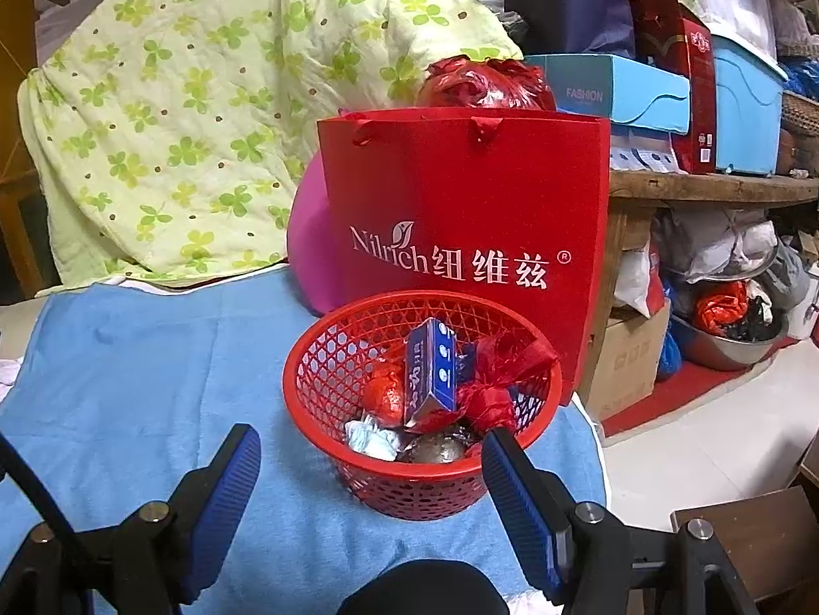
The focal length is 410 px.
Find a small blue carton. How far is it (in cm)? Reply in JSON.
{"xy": [432, 343], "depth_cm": 34.3}
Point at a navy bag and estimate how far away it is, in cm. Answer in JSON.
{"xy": [583, 3], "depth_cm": 47.9}
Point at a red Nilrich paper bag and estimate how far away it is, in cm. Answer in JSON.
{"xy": [483, 201], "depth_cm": 36.1}
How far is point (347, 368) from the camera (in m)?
0.435
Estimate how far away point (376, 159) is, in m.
0.403
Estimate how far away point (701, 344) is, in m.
0.921
